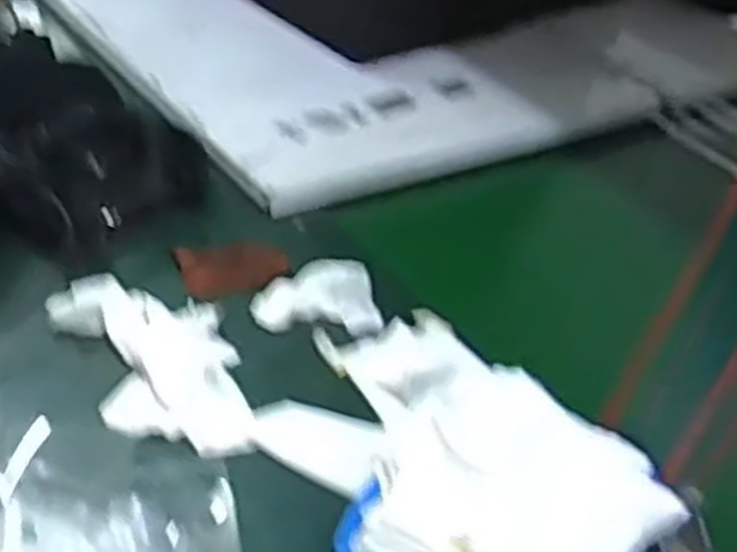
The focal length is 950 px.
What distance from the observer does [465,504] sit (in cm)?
51.4

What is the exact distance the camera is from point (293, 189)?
824 mm

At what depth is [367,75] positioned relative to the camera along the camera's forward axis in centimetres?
99.9

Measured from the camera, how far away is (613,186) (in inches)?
44.75

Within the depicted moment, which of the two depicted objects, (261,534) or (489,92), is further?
(489,92)

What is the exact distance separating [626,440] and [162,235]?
15.84 inches

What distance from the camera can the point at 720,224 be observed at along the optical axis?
1.586 feet

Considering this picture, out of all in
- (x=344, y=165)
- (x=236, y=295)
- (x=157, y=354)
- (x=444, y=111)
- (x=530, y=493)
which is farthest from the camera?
(x=444, y=111)

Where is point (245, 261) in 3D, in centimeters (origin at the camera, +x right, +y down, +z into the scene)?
(-9.5, -1.1, 73.0)

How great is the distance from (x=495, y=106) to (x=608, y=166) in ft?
0.682

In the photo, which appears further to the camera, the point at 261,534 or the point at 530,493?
the point at 261,534

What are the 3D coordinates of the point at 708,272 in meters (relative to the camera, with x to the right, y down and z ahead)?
(0.153, 0.001, 0.492)

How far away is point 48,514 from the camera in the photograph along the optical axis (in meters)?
0.477

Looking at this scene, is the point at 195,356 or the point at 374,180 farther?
the point at 374,180

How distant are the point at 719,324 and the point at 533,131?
1.654 ft

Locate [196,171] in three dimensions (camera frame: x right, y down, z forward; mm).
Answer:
(-145, -88, 794)

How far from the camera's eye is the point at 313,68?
0.982 m

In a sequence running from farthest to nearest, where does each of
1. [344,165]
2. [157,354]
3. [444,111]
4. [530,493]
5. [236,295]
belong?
[444,111] > [344,165] > [236,295] > [157,354] > [530,493]

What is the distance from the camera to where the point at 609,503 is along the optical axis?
1.686 feet

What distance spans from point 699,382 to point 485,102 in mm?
528

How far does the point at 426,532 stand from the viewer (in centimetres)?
49.3

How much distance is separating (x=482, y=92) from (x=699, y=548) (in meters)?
0.554

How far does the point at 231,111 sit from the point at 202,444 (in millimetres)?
412
